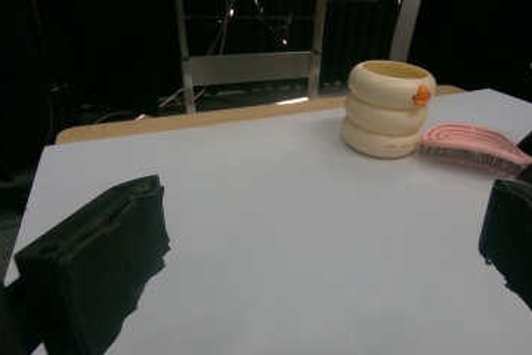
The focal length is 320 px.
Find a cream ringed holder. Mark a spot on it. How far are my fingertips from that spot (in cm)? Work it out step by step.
Where the fingertips would meet: at (319, 199), depth ≈ 11.4 cm
Cream ringed holder: at (390, 104), depth ≈ 35.8 cm
Forward = object depth - fingertip depth = 35.8 - 11.4 = 24.4 cm
Right of the fingertips ≈ 10.0 cm
Down from the fingertips ≈ -9.0 cm
Total distance = √(forward² + right² + down²) = √(24.4² + 10.0² + (-9.0)²) = 27.9 cm
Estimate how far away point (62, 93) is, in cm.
147.9
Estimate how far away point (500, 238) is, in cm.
8.3
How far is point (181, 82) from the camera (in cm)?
182.1
